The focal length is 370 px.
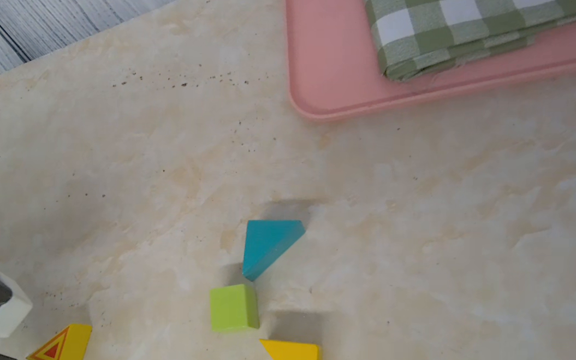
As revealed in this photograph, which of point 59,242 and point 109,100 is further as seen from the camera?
point 109,100

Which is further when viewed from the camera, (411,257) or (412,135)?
(412,135)

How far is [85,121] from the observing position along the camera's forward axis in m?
0.397

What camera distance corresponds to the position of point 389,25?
325mm

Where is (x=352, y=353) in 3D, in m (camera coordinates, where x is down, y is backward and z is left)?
(0.116, -0.258, -0.045)

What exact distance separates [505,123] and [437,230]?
0.286 ft

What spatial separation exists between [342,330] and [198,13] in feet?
1.104

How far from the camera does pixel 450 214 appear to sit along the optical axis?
28.2 centimetres

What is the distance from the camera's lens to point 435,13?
0.320m

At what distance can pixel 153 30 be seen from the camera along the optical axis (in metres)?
0.422

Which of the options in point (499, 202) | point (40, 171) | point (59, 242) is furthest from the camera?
point (40, 171)

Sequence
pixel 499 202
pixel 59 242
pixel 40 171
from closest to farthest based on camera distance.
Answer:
1. pixel 499 202
2. pixel 59 242
3. pixel 40 171

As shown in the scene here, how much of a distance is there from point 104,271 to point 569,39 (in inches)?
15.96

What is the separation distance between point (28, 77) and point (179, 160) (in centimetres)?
26.8

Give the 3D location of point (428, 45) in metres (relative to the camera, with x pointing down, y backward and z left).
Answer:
(-0.090, -0.311, -0.101)

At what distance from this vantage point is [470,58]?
0.312 metres

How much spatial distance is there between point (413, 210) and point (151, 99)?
275 millimetres

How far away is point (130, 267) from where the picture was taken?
31.8cm

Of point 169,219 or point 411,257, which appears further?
point 169,219

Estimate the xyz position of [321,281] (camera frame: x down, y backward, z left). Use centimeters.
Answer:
(7.4, -28.1, -2.4)

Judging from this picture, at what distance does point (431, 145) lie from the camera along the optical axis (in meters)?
0.305

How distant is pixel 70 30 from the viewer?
459 mm

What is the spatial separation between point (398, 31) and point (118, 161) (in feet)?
0.907
